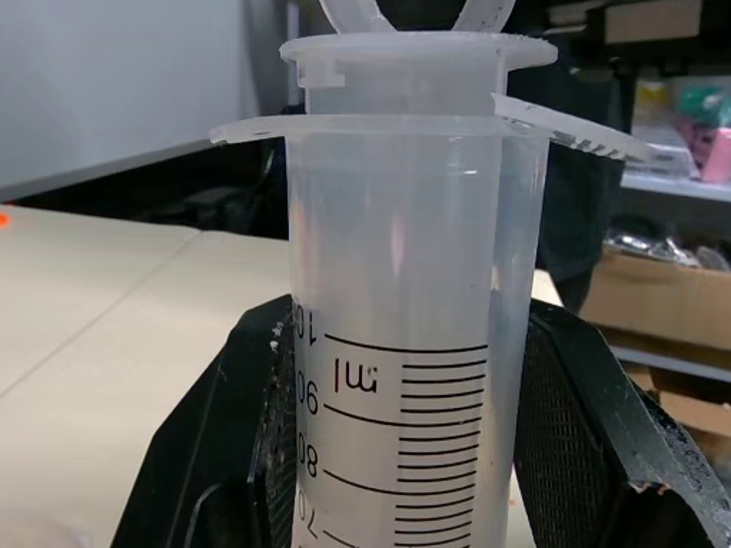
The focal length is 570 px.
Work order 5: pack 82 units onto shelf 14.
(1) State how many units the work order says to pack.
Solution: The work order says to pack 82 units.
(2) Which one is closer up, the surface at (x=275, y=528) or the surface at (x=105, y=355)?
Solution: Should be the surface at (x=275, y=528).
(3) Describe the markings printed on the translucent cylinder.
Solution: Black graduation lines and numbers
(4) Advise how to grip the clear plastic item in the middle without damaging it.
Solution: Gently, without squeezing too hard
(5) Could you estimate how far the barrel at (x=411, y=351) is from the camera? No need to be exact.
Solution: Roughly 77 mm from the viewpoint.
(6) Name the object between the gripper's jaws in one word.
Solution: Syringe
